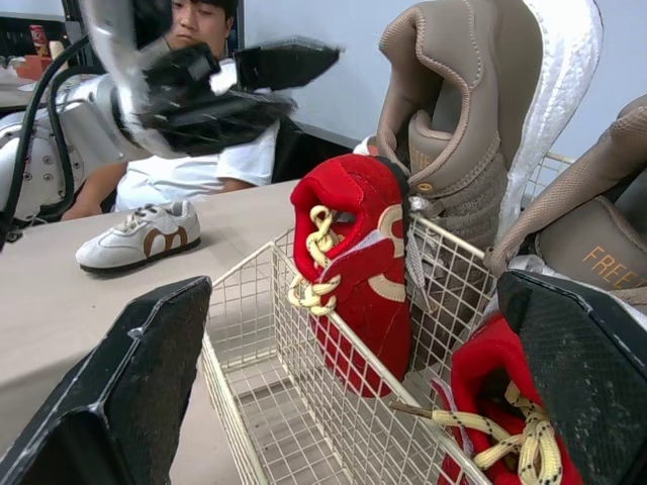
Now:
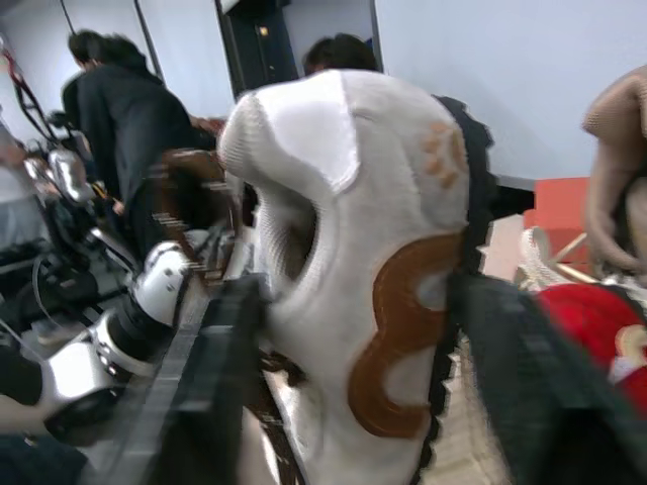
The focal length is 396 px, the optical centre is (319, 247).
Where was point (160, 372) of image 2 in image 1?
on the gripper
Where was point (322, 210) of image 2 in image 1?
moved
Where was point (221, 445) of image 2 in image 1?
on the gripper
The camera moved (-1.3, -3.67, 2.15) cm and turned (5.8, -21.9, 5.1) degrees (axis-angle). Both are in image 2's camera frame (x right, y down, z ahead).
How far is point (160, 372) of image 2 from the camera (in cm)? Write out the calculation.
In image 1: it moves with the camera, so can't triangulate
Estimated depth ~ 6.8 cm
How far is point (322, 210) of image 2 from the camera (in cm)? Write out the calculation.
In image 1: it moved, so can't triangulate
Estimated depth ~ 8.8 cm
